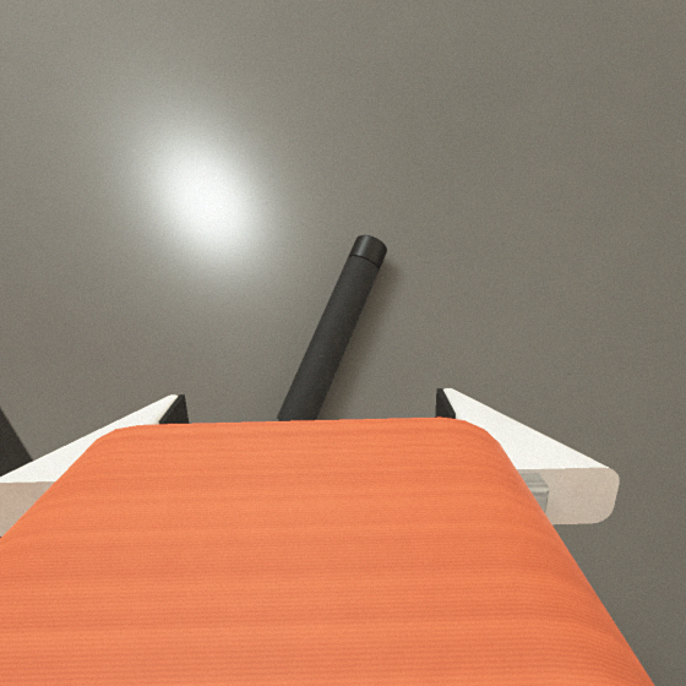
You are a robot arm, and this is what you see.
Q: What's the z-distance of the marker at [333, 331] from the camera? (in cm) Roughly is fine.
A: 22
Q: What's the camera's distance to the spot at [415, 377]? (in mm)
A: 231
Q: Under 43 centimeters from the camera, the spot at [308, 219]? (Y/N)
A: Y
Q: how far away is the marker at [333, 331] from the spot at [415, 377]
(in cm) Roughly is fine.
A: 5
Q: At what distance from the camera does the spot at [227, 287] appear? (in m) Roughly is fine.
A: 0.26
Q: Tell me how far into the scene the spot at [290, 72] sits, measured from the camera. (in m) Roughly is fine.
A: 0.30
